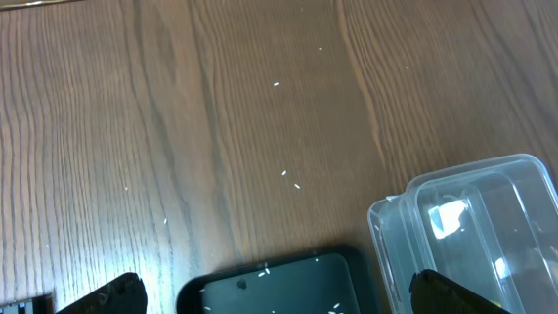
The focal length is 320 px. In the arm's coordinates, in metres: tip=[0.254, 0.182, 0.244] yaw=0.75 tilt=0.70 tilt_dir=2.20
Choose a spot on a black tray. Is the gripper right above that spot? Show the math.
Black tray: pixel (283, 294)
Where the gripper would land: (250, 264)
Gap right in the image ≈ 0.036 m
Gap up in the image ≈ -0.031 m
Image right, in the arm's axes = (cos(yaw), sin(yaw)) = (cos(0.75), sin(0.75)) = (0.732, 0.682)
Image up, in the arm's axes = (-sin(yaw), cos(yaw)) = (-0.682, 0.732)
Move = gap right × image right + gap up × image up = 0.036 × (0.732, 0.682) + (-0.031) × (-0.682, 0.732) = (0.047, 0.002) m
New position = tip + move = (0.254, 0.182) + (0.047, 0.002) = (0.301, 0.184) m
Length of the move = √(0.047² + 0.002²) = 0.047 m
Lined up (within 0.02 m)? 0.047 ≥ 0.02, so no
